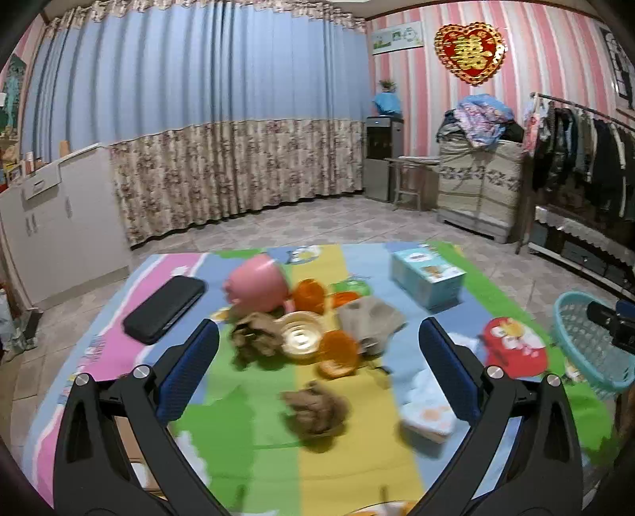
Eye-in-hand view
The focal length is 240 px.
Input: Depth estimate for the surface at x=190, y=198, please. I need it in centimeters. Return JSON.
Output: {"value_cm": 200.1}
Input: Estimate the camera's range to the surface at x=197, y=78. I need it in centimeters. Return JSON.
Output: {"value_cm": 158.3}
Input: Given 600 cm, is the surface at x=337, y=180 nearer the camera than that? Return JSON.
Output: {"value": true}
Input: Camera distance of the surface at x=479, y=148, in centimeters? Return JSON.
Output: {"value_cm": 156.1}
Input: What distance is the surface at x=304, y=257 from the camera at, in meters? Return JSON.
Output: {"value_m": 0.473}
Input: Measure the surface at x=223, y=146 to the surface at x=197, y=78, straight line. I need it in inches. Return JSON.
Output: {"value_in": 28.8}
